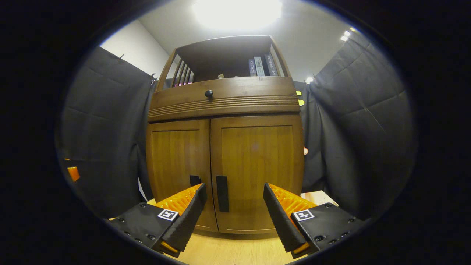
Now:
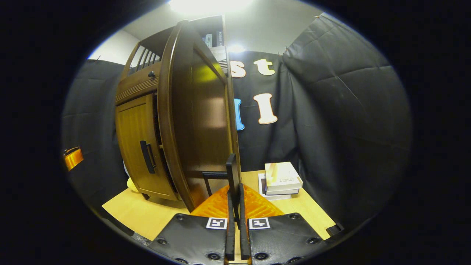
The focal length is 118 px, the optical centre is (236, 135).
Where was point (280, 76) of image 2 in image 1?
[308, 107]
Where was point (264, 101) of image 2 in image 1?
hidden
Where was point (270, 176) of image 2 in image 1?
hidden
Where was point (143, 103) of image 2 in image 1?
[195, 128]
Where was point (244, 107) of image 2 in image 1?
hidden
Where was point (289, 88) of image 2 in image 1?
[317, 119]
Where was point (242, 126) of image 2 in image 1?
hidden
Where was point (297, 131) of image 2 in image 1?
[325, 162]
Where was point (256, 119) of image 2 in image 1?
hidden
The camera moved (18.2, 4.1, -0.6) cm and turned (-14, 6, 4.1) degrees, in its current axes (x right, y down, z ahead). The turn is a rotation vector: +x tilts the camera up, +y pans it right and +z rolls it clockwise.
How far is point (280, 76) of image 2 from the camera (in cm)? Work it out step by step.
In image 1: (308, 107)
Lens distortion: too large to triangulate
Estimated depth ≈ 104.2 cm
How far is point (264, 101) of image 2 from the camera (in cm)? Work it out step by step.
In image 1: hidden, so can't triangulate
Estimated depth ≈ 103.6 cm
